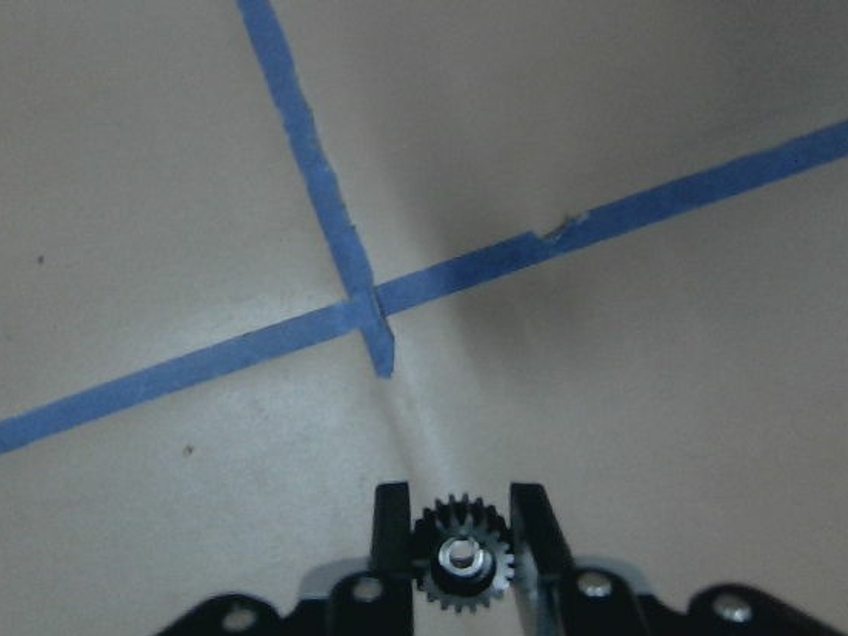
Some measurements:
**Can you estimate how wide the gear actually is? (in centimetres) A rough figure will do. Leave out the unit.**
2

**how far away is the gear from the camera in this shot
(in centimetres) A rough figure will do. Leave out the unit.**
13

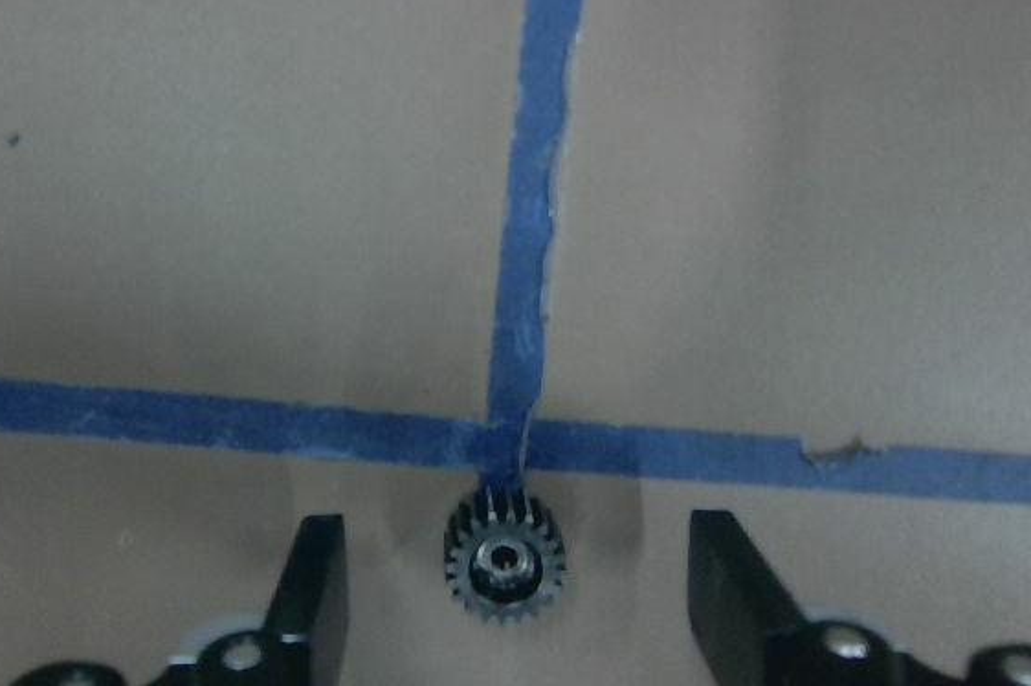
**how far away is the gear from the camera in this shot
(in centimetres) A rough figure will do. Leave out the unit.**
15

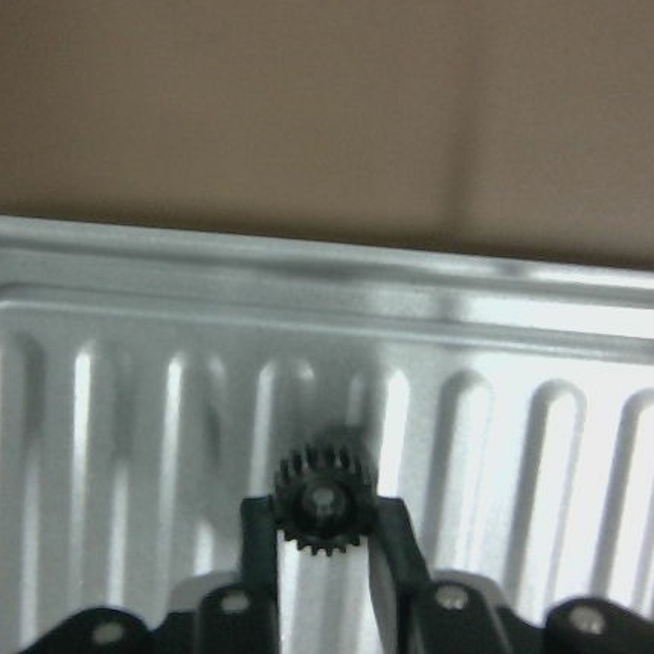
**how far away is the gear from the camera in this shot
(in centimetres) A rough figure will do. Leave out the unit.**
15

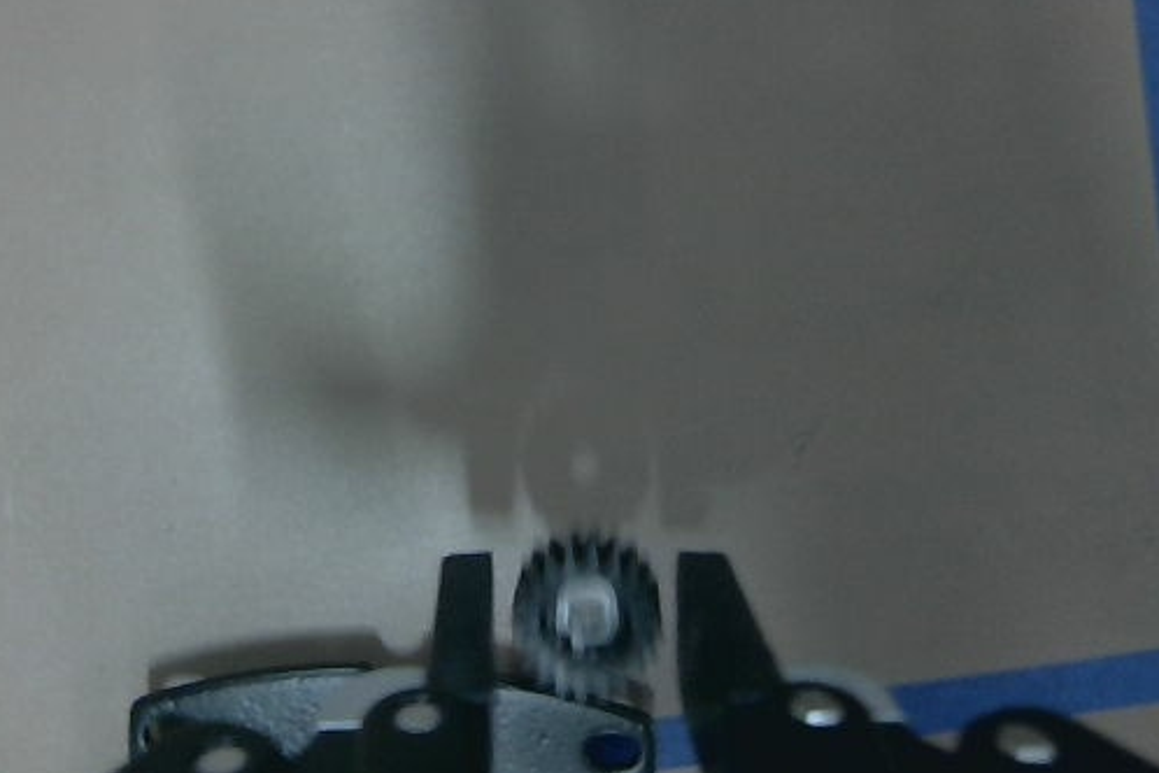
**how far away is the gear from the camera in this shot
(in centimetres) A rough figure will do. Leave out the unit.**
15

